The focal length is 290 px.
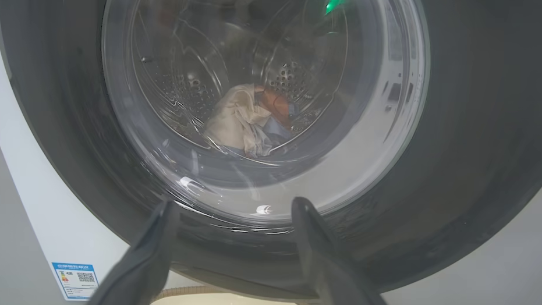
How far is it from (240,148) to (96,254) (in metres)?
0.282

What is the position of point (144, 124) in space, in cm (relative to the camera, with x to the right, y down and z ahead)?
(-15.5, -3.4, 33.9)

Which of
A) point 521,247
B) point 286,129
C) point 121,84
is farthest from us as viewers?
point 521,247

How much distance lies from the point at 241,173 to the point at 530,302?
30.14 inches

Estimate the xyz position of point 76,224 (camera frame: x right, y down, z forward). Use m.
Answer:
(-0.279, 0.105, 0.381)

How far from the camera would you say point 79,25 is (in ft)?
0.859

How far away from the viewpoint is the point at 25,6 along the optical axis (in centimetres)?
21.3

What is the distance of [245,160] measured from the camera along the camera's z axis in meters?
0.439

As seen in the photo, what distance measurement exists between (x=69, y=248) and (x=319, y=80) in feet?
1.473

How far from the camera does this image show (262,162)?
434 millimetres

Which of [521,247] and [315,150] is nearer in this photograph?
[315,150]

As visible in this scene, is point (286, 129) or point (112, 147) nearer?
point (112, 147)

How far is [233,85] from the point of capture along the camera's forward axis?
1.380 feet

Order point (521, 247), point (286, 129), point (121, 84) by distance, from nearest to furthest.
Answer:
point (121, 84) → point (286, 129) → point (521, 247)

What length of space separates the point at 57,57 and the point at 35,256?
0.495 metres

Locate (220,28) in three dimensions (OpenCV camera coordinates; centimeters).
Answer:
(-6.4, -16.1, 36.3)

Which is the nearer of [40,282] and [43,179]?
[43,179]

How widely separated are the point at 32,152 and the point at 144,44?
190 mm

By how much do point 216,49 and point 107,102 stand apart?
0.160 metres

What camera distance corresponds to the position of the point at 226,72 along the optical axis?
412mm

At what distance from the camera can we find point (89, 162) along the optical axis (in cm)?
31.3

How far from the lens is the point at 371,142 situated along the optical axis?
40.2 cm

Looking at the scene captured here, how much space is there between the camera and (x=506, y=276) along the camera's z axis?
74.2 cm
